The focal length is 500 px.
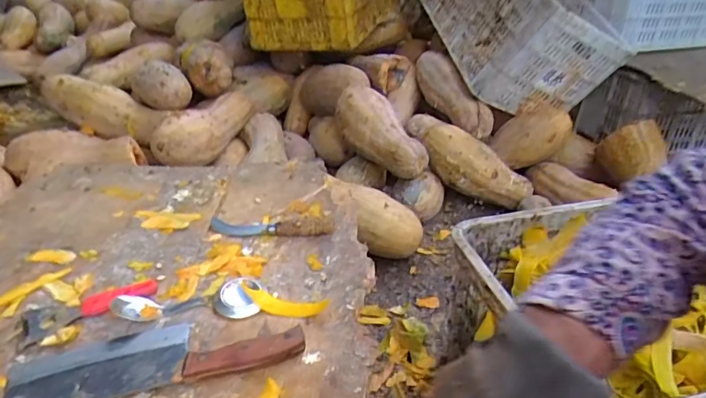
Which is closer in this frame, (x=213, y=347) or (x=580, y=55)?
(x=213, y=347)

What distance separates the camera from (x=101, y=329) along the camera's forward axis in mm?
556

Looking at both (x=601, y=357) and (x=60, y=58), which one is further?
(x=60, y=58)

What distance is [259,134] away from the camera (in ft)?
3.713

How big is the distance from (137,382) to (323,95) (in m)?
0.830

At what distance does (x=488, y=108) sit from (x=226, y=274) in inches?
26.41

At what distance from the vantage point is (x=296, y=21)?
1.113 metres

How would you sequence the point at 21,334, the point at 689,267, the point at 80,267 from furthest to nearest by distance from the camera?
the point at 80,267, the point at 21,334, the point at 689,267

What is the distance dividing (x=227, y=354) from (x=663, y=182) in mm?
408

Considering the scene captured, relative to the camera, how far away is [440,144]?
1.013 metres

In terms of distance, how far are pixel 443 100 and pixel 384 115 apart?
150 mm

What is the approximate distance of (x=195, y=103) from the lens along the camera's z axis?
122.6cm

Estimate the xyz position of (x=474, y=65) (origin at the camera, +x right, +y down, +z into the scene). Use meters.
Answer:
(0.252, -0.277, 1.043)

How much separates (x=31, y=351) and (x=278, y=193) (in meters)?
0.372

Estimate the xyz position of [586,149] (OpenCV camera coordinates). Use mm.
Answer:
(495, -105, 1064)

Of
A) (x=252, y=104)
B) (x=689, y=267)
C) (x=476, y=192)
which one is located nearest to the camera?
(x=689, y=267)

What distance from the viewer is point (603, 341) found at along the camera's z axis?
24.6 centimetres

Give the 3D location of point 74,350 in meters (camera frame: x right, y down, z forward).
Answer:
(-0.290, 0.158, 0.522)

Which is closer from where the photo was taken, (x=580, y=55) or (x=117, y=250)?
(x=117, y=250)

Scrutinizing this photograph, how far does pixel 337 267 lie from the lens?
637mm

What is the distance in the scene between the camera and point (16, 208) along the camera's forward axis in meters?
0.729

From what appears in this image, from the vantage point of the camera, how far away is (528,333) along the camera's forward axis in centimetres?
25.8

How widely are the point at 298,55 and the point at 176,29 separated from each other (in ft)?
1.201
